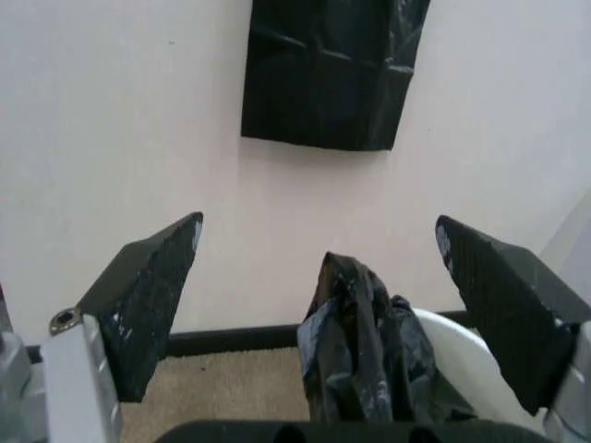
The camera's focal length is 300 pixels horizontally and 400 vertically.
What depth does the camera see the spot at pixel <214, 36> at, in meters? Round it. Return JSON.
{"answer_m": 0.45}
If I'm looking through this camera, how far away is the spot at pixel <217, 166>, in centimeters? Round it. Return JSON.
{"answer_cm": 53}
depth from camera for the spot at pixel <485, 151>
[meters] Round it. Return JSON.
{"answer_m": 0.68}
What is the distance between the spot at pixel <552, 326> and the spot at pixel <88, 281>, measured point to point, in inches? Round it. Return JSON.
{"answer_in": 26}
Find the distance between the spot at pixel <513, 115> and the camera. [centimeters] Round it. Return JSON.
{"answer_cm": 66}
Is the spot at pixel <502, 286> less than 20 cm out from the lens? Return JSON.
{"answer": true}
